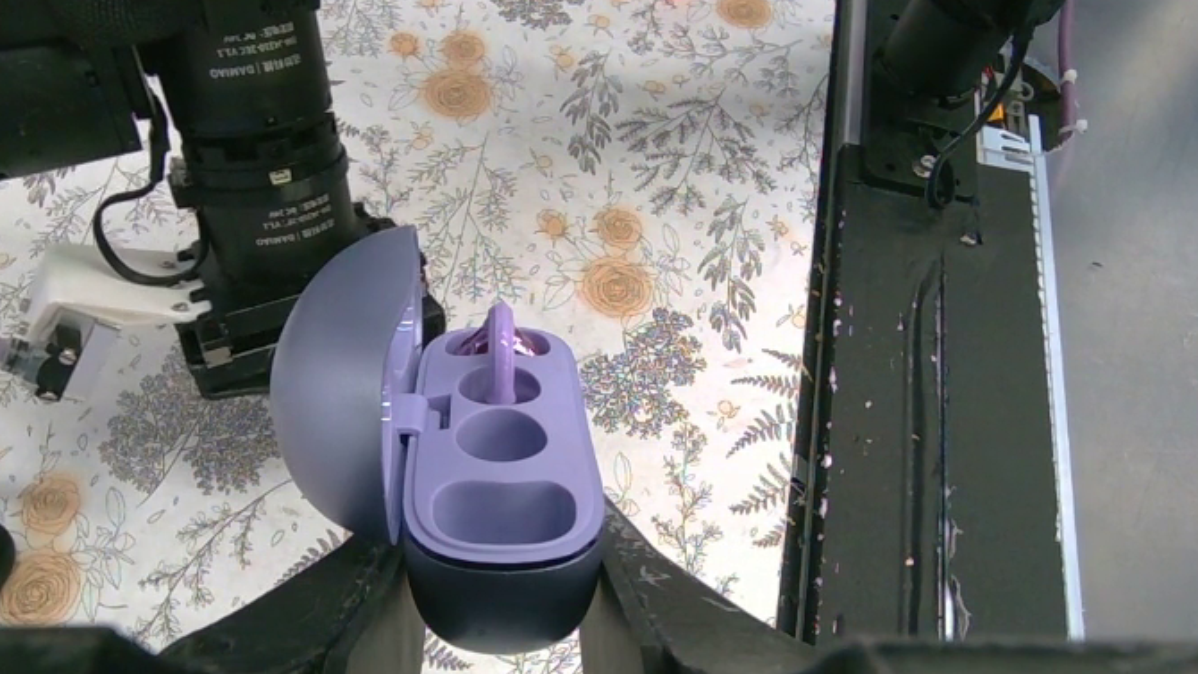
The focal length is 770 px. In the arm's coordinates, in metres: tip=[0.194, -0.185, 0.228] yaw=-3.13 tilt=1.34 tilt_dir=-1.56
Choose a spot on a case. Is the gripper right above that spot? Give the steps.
Case: pixel (499, 510)
Spot straight below the gripper: (502, 507)
Offset right in the image ≈ -0.001 m
Offset up in the image ≈ -0.014 m
Image right, in the arm's axes = (cos(yaw), sin(yaw)) = (cos(-3.13), sin(-3.13)) = (-1.000, -0.012)
Image up, in the arm's axes = (-sin(yaw), cos(yaw)) = (0.012, -1.000)
Move = offset right · image right + offset up · image up = -0.001 · (-1.000, -0.012) + (-0.014) · (0.012, -1.000) = (0.001, 0.014) m
New position = tip + move = (0.194, -0.185) + (0.001, 0.014) = (0.195, -0.171) m
Distance to move = √(0.001² + 0.014²) = 0.014 m
Lined up (within 0.02 m)? 0.014 < 0.02, so yes
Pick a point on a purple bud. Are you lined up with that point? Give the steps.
Purple bud: pixel (494, 344)
Spot straight below the gripper: (502, 507)
Offset right in the image ≈ -0.003 m
Offset up in the image ≈ 0.015 m
Image right, in the arm's axes = (cos(yaw), sin(yaw)) = (cos(-3.13), sin(-3.13)) = (-1.000, -0.012)
Image up, in the arm's axes = (-sin(yaw), cos(yaw)) = (0.012, -1.000)
Move = offset right · image right + offset up · image up = -0.003 · (-1.000, -0.012) + 0.015 · (0.012, -1.000) = (0.003, -0.015) m
New position = tip + move = (0.194, -0.185) + (0.003, -0.015) = (0.197, -0.200) m
Distance to move = √(0.003² + (-0.015)²) = 0.015 m
Lined up (within 0.02 m)? 0.015 < 0.02, so yes
